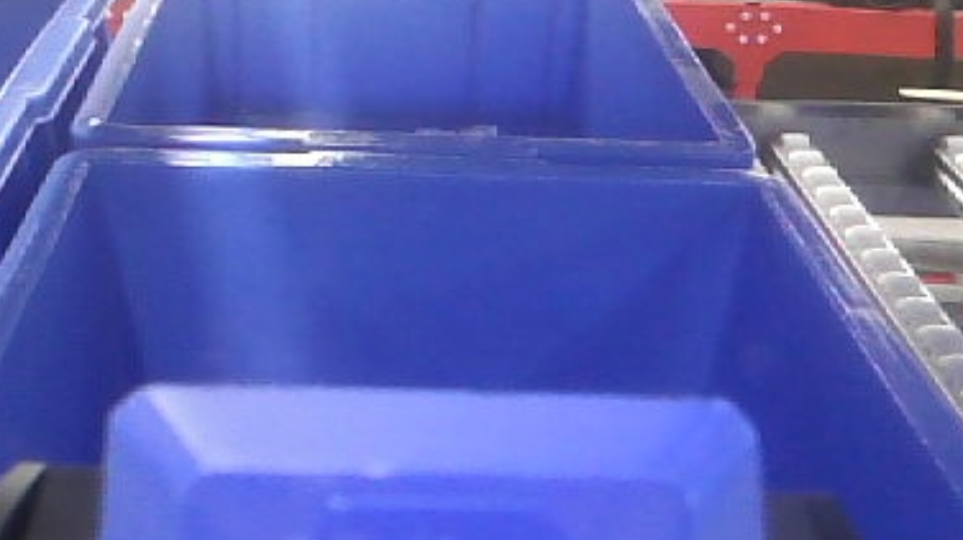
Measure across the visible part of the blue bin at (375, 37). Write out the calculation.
True size ≈ 33.9 cm
Edges: (122, 29), (687, 47)
Size in pixels = √((687 − 122)² + (47 − 29)²) = 565 px
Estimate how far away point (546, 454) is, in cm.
8.3
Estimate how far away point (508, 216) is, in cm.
60.9
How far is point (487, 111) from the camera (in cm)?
104.4
